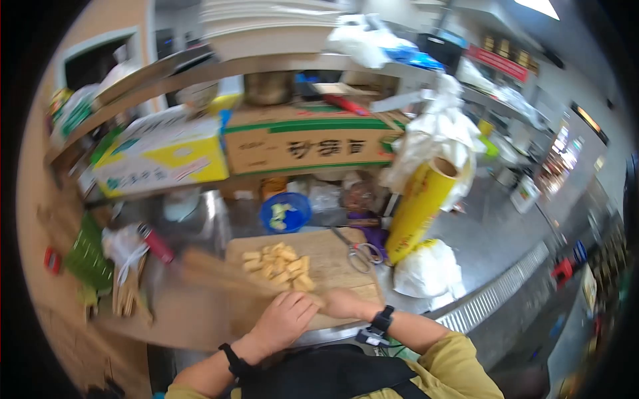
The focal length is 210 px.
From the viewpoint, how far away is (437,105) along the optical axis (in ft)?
1.362

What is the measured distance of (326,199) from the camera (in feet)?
2.693

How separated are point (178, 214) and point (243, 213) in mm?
294

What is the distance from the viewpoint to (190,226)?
69.1 centimetres

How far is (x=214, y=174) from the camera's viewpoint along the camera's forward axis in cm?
45.4

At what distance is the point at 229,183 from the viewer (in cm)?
77.9

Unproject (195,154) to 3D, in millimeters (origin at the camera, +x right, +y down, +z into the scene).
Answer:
(-310, -117, 396)

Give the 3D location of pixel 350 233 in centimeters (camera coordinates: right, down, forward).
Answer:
(7.9, 10.3, 71.9)

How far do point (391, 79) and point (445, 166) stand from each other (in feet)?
1.582

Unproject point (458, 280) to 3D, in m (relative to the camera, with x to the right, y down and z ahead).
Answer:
(0.441, 0.256, 0.553)

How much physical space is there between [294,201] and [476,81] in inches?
31.04

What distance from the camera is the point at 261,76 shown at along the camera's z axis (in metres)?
0.462

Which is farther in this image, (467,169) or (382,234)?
(382,234)

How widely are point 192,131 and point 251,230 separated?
0.521m

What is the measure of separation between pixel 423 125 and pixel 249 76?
19.35 inches

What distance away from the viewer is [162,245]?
581mm

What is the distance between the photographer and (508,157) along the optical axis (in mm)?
835

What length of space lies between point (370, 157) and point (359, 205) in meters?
0.264

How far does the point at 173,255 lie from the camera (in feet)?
1.877
